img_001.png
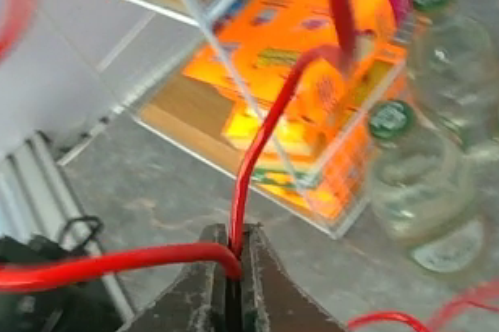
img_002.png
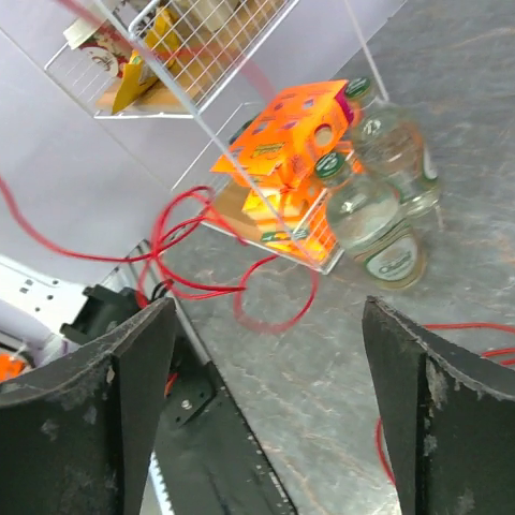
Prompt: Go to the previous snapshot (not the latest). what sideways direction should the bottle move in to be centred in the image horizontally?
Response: left

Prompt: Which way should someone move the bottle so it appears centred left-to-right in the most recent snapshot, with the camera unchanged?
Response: left

